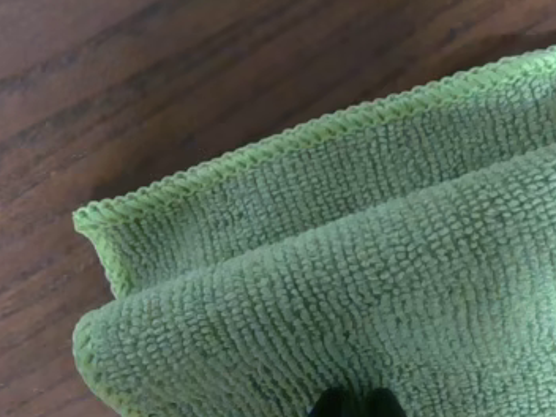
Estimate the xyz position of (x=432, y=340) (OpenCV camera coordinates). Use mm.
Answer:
(27, 23, 85)

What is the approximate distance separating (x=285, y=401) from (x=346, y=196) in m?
0.039

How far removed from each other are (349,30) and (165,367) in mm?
72

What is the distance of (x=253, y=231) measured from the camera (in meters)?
0.101

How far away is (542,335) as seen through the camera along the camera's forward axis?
83mm

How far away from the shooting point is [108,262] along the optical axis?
107 mm

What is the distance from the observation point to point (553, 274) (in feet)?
0.262

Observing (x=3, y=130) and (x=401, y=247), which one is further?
(x=3, y=130)

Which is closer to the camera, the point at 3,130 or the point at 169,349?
the point at 169,349

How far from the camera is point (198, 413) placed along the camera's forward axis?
0.303ft

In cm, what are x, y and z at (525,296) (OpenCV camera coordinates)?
(4.2, 1.5, 8.1)

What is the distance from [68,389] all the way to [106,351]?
0.036m

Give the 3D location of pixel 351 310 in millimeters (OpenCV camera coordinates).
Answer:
(12, 17, 85)

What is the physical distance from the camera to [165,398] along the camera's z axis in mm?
91

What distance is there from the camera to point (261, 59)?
107 millimetres

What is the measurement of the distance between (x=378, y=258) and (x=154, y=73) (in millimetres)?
62

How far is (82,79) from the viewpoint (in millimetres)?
115

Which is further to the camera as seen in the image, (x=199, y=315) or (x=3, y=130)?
(x=3, y=130)

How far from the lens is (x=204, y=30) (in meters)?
0.109
